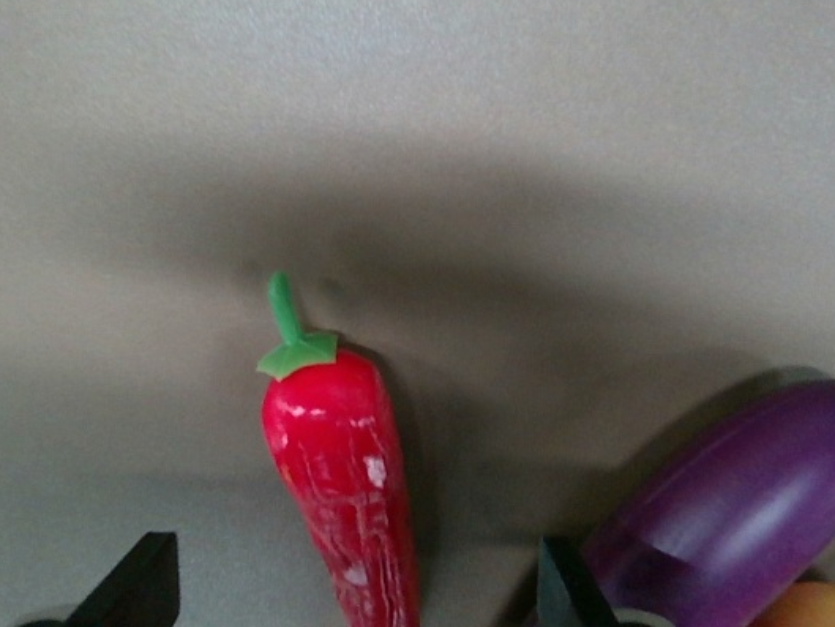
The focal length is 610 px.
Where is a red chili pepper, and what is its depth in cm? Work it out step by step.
Pixel: (346, 515)
Endpoints: (290, 491), (402, 467)
Span in pixels = √((402 − 290)² + (491 − 467)²) = 115 px
Physical span ≈ 2.8 cm
Depth = focal length × physical span ÷ span in pixels = 610 × 2.8 ÷ 115 = 14.9 cm
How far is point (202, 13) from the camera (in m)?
0.128
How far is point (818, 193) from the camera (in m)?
0.145
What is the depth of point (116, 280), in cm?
14.9
